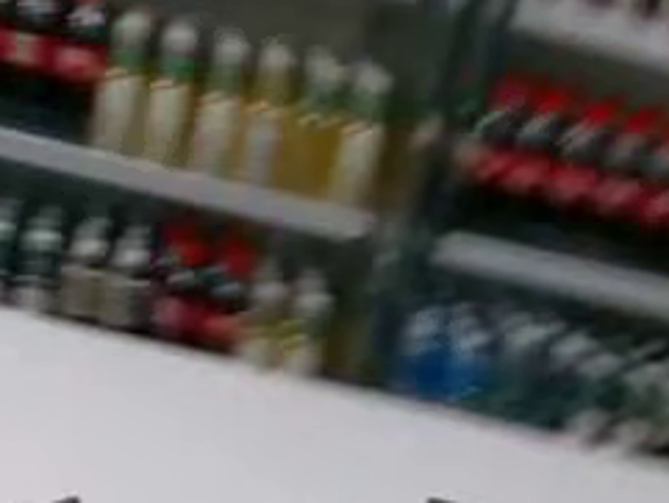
- Is the surface at (129, 401) nearer the camera than the surface at (484, 95) is? (yes/no)
- yes
- Compute the depth difference, the surface at (612, 70) minus the surface at (201, 265). Reply in plain English.
- The surface at (612, 70) is more remote from the camera than the surface at (201, 265) by 0.30 m.
- The surface at (140, 51) is how far from the camera? Reply in plain English.
- The estimated depth of the surface at (140, 51) from the camera is 1.33 m.
- depth from camera for the surface at (106, 220)
Reply in plain English.
- In this image, the depth of the surface at (106, 220) is roughly 1.52 m.
- Any idea how far the surface at (551, 226) is from the surface at (129, 401)? Reply in plain English.
- The surface at (129, 401) lies at a distance from the surface at (551, 226) of about 1.11 m.
- If I drew a straight line from the surface at (201, 265) to the surface at (140, 51), how long would it be? Reply in plain English.
- The surface at (201, 265) and the surface at (140, 51) sit about 0.34 m from each other.
- I want to know how far the surface at (551, 226) is from the camera. Reply in plain English.
- In camera coordinates, the surface at (551, 226) has a depth of 1.52 m.
